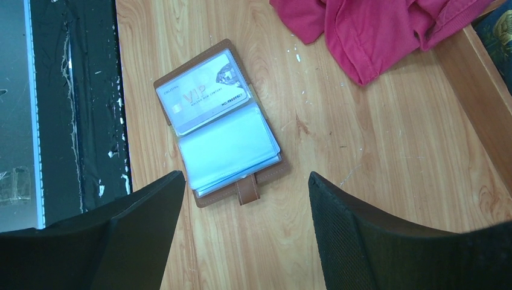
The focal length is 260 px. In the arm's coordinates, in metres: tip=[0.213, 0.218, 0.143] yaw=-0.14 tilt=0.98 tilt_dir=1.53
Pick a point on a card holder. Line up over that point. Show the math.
Card holder: pixel (240, 179)
Going straight down, the gripper lands at: (264, 174)
Offset right in the picture: about -0.024 m
Offset up in the picture: about -0.004 m
Picture right, in the arm's axes = (cos(yaw), sin(yaw)) = (cos(-0.14), sin(-0.14)) = (0.990, -0.140)
Picture up, in the arm's axes = (-sin(yaw), cos(yaw)) = (0.140, 0.990)
Move = offset right * picture right + offset up * picture up = -0.024 * (0.990, -0.140) + (-0.004) * (0.140, 0.990) = (-0.024, -0.001) m
New position = tip + move = (0.213, 0.218) + (-0.024, -0.001) = (0.189, 0.217) m
Distance to move = sqrt((-0.024)^2 + (-0.001)^2) = 0.024 m
Lined up before the move (within 0.02 m)? 0.024 >= 0.02, so no
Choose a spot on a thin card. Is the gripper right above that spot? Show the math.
Thin card: pixel (208, 90)
Going straight down, the gripper lands at: (264, 174)
Offset right in the picture: about -0.061 m
Offset up in the picture: about 0.089 m
Picture right, in the arm's axes = (cos(yaw), sin(yaw)) = (cos(-0.14), sin(-0.14)) = (0.990, -0.140)
Picture up, in the arm's axes = (-sin(yaw), cos(yaw)) = (0.140, 0.990)
Move = offset right * picture right + offset up * picture up = -0.061 * (0.990, -0.140) + 0.089 * (0.140, 0.990) = (-0.048, 0.097) m
New position = tip + move = (0.213, 0.218) + (-0.048, 0.097) = (0.165, 0.315) m
Distance to move = sqrt((-0.048)^2 + 0.097^2) = 0.108 m
Lined up (within 0.02 m)? 0.108 >= 0.02, so no
